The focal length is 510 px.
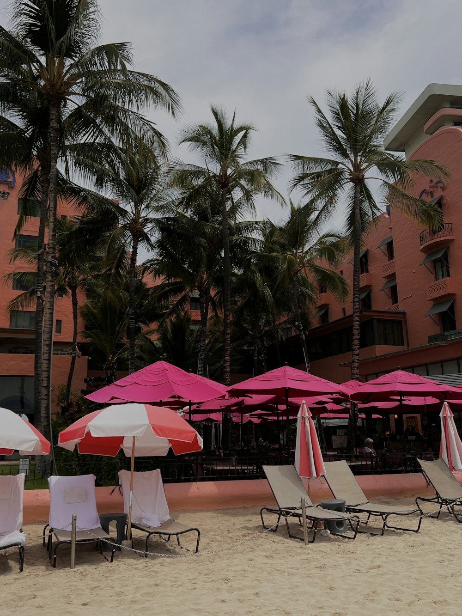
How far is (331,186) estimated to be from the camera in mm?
19000

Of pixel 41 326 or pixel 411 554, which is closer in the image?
pixel 411 554

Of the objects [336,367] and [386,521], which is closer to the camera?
[386,521]

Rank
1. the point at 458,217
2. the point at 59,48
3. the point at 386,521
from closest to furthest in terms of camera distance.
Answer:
the point at 386,521 < the point at 59,48 < the point at 458,217

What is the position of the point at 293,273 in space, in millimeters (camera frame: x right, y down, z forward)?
(3082, -1719, 25422)

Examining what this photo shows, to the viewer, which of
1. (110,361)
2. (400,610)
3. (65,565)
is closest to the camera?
(400,610)

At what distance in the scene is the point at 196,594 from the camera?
5.60 meters

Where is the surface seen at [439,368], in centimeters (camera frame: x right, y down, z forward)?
(998, 289, 2452)

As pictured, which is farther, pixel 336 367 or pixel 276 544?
pixel 336 367

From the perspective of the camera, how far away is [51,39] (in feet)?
45.5

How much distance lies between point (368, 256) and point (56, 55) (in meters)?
25.5

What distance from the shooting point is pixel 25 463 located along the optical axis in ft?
38.8

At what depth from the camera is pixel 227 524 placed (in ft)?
30.9

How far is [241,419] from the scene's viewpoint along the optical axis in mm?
18672

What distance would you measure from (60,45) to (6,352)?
22.5m

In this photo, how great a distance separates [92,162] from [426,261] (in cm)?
1849

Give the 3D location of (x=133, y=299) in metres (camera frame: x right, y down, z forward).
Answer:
(-4.09, -0.37, 21.56)

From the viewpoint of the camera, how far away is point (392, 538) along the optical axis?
8328mm

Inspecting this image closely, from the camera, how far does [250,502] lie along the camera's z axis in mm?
11039

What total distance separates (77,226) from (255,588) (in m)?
16.4

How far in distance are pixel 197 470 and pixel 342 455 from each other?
16.5 ft

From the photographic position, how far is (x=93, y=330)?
103 feet

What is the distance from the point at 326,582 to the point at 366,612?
1.00 metres
